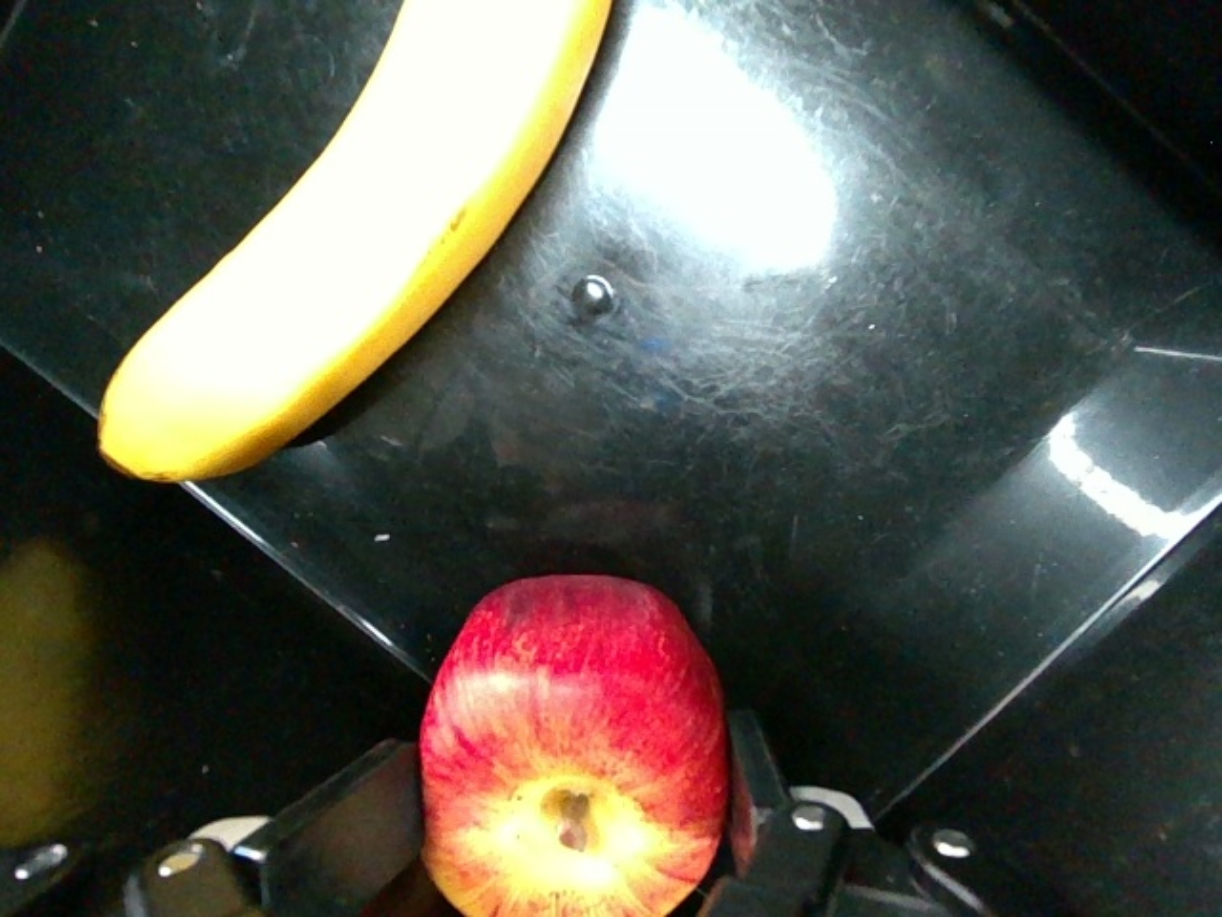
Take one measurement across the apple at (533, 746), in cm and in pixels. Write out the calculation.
Real span ≈ 6.0 cm
Edges: (419, 746), (728, 746)
Apparent span = 728 - 419 = 309 px
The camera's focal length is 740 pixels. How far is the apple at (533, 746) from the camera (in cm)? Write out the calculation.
Depth = focal length × real span / apparent span = 740 × 6.0 / 309 = 14.4 cm
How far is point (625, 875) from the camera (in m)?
0.138
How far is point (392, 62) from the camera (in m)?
0.139
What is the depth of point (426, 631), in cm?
20.2
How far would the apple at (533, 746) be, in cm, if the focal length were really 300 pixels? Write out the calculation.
Depth = focal length × real span / apparent span = 300 × 6.0 / 309 = 5.8 cm
